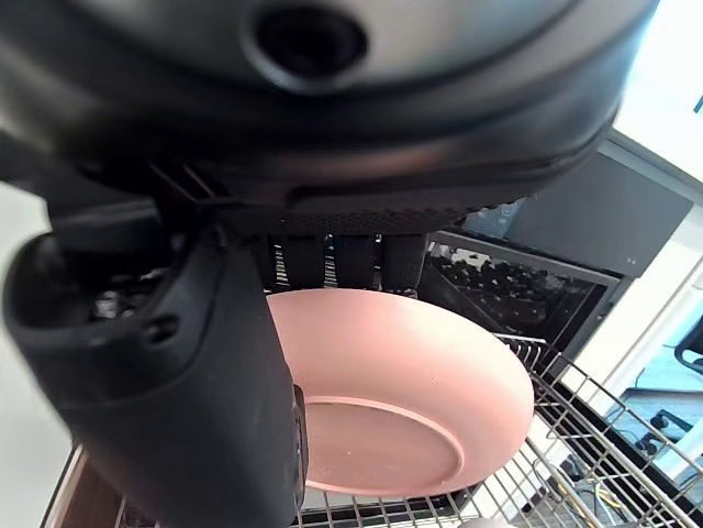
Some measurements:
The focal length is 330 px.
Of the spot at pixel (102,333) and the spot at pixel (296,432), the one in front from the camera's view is the spot at pixel (102,333).
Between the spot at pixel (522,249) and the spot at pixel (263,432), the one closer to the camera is the spot at pixel (263,432).
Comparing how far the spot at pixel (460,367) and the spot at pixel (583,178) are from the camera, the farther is the spot at pixel (583,178).
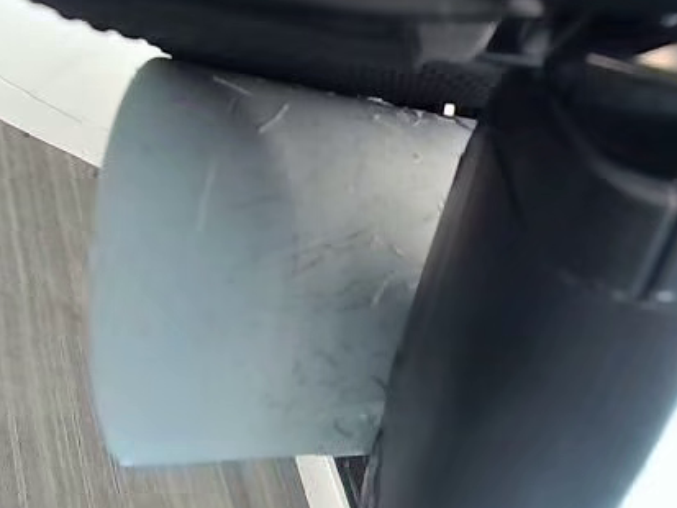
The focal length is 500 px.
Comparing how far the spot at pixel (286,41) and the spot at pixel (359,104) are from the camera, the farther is the spot at pixel (359,104).
